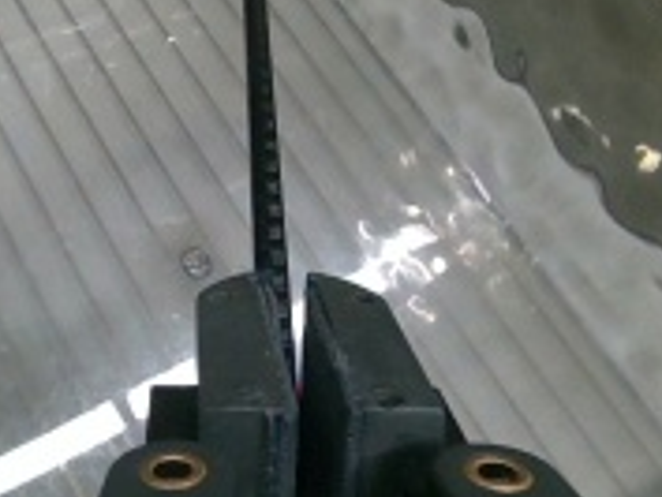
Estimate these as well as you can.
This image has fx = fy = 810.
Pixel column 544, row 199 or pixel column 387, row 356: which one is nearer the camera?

pixel column 387, row 356

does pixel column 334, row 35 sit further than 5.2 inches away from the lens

yes

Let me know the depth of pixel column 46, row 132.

7.8 inches

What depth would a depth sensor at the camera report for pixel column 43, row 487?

6.4 inches

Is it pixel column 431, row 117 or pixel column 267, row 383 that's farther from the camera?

pixel column 431, row 117

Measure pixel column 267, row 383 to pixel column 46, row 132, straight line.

5.6 inches

